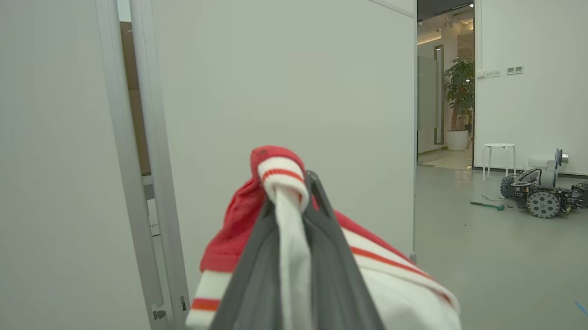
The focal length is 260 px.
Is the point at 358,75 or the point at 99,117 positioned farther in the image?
the point at 358,75

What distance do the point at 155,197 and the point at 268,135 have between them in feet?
0.931

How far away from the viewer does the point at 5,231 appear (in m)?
0.366

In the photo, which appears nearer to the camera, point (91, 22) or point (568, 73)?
point (91, 22)

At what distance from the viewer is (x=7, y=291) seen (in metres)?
0.372

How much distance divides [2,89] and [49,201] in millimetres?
183

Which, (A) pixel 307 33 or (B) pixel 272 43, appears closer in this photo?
(B) pixel 272 43

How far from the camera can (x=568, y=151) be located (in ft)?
9.632

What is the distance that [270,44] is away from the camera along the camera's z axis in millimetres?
603

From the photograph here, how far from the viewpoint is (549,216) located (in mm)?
2235

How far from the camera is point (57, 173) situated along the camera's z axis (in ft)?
1.311

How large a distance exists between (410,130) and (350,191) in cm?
39.9

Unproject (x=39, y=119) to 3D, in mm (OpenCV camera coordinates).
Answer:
(-401, -72, 378)

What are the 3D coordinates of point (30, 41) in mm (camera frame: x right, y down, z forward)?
(-398, -187, 355)

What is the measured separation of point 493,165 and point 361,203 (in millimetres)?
3580

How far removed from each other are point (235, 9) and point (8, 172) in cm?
50.3

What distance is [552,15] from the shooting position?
2837 millimetres

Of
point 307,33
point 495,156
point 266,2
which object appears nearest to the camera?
point 266,2

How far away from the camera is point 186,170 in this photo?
51.7cm

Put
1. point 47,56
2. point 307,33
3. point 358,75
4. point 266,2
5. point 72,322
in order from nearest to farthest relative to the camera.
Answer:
point 47,56
point 72,322
point 266,2
point 307,33
point 358,75

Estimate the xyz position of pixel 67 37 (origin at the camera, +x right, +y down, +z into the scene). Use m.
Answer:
(-0.358, -0.203, 0.380)

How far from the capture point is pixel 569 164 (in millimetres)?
2963

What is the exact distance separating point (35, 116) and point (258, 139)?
1.303ft
